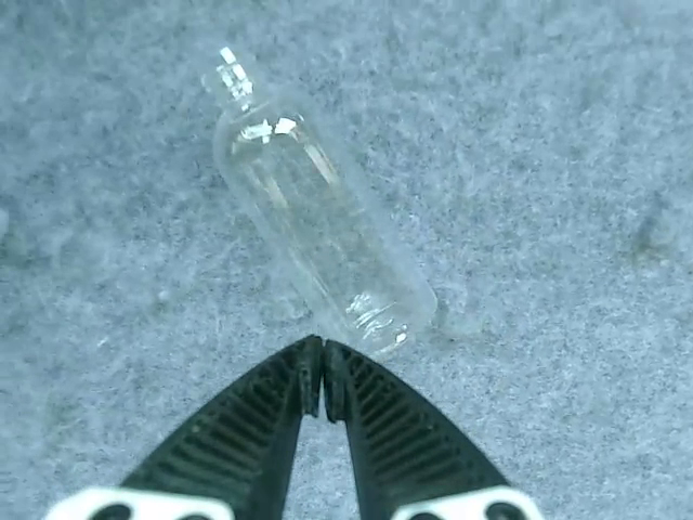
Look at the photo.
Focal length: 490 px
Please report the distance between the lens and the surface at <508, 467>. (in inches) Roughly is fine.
9 inches.
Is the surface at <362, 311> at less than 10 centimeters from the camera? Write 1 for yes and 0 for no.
0
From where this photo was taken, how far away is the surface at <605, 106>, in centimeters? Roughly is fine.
18 centimeters.
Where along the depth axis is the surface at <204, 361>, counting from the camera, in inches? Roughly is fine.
8 inches.
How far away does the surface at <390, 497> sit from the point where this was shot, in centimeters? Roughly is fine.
8 centimeters.
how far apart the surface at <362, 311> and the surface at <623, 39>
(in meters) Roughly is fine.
0.14 meters.
